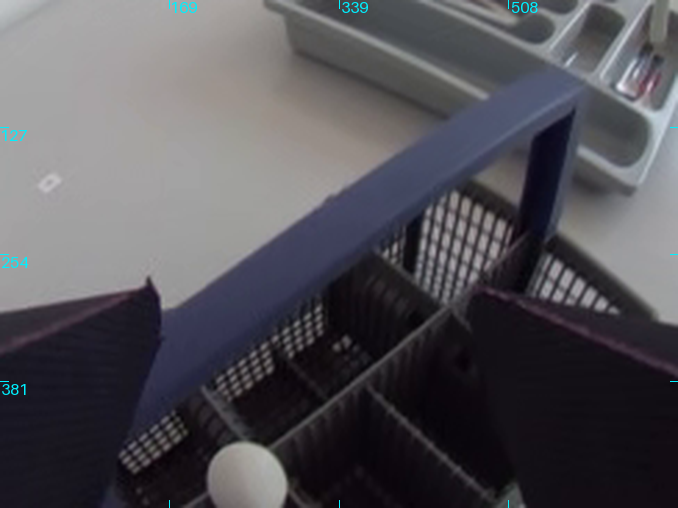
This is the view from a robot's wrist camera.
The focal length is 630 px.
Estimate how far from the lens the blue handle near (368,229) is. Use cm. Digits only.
15.7
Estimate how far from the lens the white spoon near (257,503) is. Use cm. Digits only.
20.9
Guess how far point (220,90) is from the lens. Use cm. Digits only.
53.7
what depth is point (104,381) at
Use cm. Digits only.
8.5
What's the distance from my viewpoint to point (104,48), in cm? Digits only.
58.6
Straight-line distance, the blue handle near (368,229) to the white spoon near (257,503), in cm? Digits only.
11.4
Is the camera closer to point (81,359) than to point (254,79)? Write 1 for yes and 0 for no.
1
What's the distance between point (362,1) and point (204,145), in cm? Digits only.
21.2
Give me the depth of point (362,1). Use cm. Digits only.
56.1
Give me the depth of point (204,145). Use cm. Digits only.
49.3
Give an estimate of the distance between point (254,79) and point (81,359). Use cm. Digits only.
50.0
